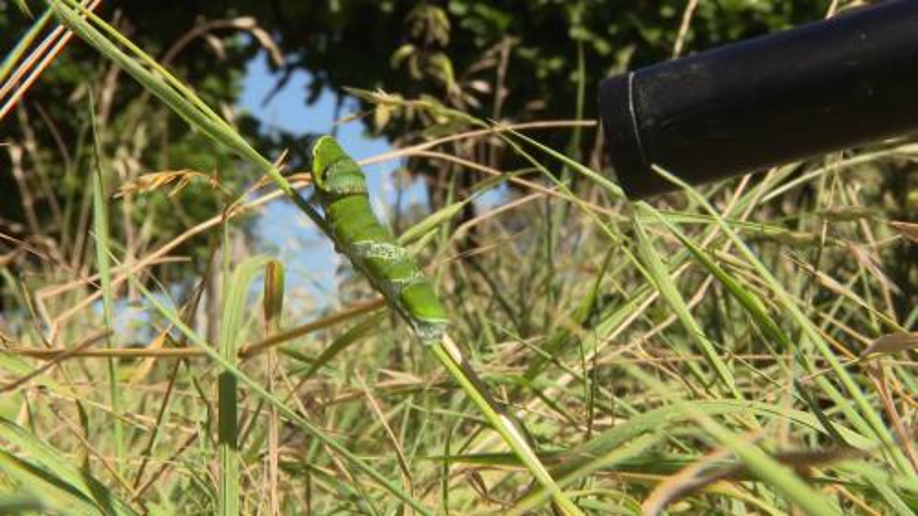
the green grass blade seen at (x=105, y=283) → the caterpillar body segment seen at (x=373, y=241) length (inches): 3
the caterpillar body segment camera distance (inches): 14
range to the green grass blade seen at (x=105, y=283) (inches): 16
